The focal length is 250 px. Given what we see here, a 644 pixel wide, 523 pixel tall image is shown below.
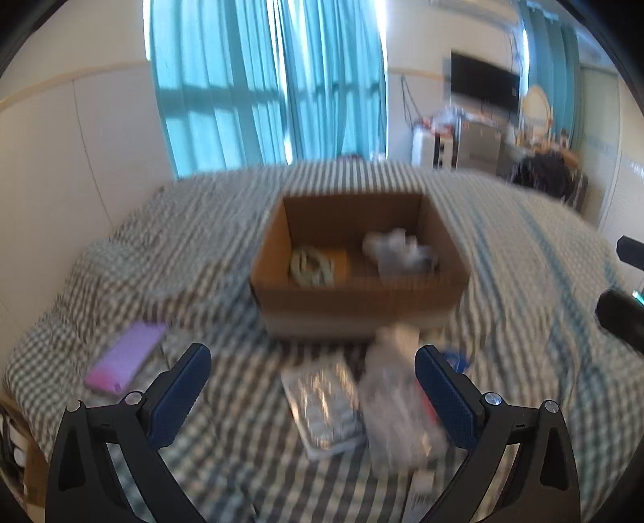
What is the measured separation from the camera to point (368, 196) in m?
0.344

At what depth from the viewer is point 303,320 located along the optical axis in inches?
9.78

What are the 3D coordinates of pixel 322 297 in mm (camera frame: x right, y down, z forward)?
(9, 19, 222)

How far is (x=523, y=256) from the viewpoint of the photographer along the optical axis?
1.081 feet

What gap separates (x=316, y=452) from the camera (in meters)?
0.182

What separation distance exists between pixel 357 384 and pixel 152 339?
281 millimetres

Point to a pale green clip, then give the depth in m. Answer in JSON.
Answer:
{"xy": [312, 267], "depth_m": 0.380}

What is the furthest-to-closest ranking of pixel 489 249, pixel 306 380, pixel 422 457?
pixel 489 249, pixel 306 380, pixel 422 457

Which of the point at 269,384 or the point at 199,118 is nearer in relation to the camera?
the point at 269,384

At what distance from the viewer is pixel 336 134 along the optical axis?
82.32 inches

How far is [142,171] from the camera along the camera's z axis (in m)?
0.599

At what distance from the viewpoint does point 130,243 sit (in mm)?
476

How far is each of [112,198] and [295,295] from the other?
2.168 ft

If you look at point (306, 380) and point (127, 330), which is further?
point (127, 330)

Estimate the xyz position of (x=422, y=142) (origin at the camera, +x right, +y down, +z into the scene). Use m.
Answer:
(0.818, -0.994, 1.526)

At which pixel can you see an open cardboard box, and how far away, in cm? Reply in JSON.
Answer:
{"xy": [354, 310], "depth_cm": 23.1}

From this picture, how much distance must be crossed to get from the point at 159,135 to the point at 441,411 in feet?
3.173

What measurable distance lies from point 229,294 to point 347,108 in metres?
2.266

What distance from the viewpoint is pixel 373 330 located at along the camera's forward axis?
0.834ft
